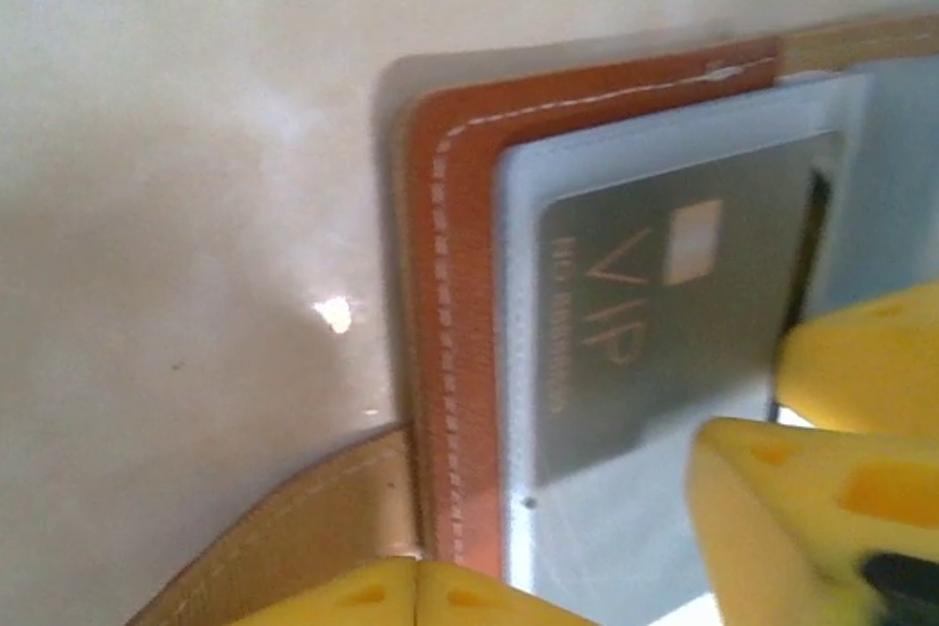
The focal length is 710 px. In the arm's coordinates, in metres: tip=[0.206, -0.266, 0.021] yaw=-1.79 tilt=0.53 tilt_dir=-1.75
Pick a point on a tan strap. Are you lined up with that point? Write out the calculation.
Tan strap: at (263, 567)
Spot straight below the gripper: (394, 566)
Error right in the image ≈ -0.018 m
Error up in the image ≈ 0.008 m
Image right, in the arm's axes = (cos(yaw), sin(yaw)) = (cos(-1.79), sin(-1.79)) = (-0.217, -0.976)
Image up, in the arm's axes = (-sin(yaw), cos(yaw)) = (0.976, -0.217)
Move = error right · image right + error up · image up = -0.018 · (-0.217, -0.976) + 0.008 · (0.976, -0.217) = (0.012, 0.016) m
Goal = tip + move = (0.206, -0.266) + (0.012, 0.016) = (0.218, -0.250) m
Length of the move = √(0.012² + 0.016²) = 0.02000 m
Lined up (within 0.02 m)? 0.02000 ≥ 0.02, so no
